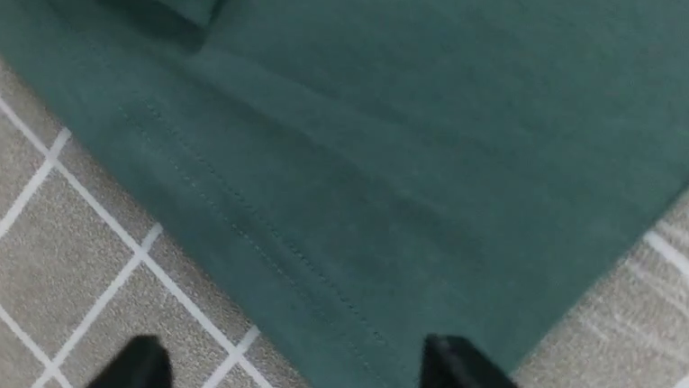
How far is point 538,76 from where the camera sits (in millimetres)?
188

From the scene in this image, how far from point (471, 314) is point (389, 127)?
4.8 centimetres

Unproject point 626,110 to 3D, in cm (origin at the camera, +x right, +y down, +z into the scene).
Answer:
(6.1, -1.8, 18.4)

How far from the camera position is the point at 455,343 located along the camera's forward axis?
0.113 metres

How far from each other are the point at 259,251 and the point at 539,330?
7.0cm

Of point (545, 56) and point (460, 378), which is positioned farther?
point (545, 56)

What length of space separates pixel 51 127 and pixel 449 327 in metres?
0.124

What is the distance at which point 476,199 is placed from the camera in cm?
19.3

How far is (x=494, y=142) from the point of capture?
0.628 ft

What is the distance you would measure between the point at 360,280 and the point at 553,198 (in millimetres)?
49

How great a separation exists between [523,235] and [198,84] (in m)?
0.090

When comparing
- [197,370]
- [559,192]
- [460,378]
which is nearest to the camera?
[460,378]

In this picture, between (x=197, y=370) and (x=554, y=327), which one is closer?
(x=554, y=327)

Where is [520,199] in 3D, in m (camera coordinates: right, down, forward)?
(0.040, 0.001, 0.190)

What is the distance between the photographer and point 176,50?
21.3cm

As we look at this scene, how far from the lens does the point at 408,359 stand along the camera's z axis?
19.8 cm

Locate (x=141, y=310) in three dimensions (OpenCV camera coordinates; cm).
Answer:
(-5.6, 3.3, 22.3)

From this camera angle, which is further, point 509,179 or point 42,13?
point 42,13

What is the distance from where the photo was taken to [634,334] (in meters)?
0.183

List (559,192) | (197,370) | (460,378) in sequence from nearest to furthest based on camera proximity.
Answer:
(460,378) < (559,192) < (197,370)

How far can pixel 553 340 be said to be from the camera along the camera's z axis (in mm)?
188

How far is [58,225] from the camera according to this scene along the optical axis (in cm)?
22.9

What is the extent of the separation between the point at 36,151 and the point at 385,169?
0.340ft
